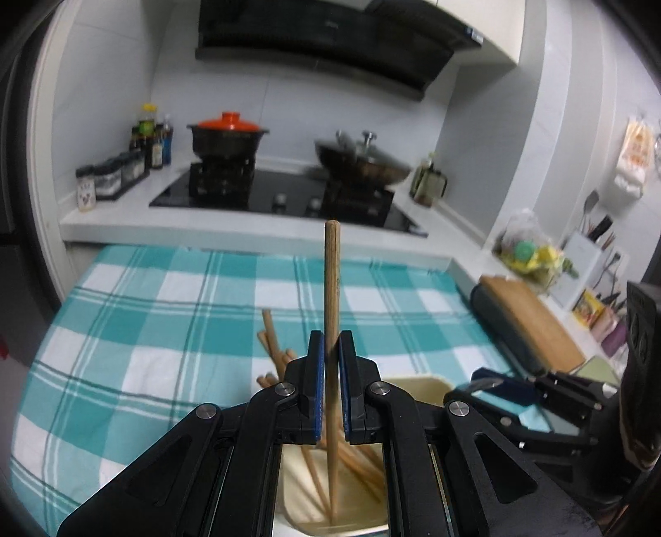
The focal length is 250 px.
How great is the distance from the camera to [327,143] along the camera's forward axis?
69.5 centimetres

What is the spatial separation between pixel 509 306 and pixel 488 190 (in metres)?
0.49

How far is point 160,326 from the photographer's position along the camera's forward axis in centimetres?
31.1

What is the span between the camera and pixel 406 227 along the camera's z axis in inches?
27.81

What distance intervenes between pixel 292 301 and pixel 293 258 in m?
0.13

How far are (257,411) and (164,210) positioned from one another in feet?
1.89

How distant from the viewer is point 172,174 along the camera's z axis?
0.69m

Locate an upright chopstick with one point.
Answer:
(331,289)

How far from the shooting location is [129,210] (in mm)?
451

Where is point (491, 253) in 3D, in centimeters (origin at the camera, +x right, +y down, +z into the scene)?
(57.1, -7.0, 75.9)

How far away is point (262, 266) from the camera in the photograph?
0.49 m

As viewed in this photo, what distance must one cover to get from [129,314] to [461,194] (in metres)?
1.07

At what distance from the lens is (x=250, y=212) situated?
554mm

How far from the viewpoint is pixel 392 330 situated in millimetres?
428

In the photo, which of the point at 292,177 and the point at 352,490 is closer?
the point at 352,490

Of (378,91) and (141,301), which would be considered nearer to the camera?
(141,301)

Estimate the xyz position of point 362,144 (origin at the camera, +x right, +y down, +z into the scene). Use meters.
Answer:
(0.107, -0.403, 0.720)
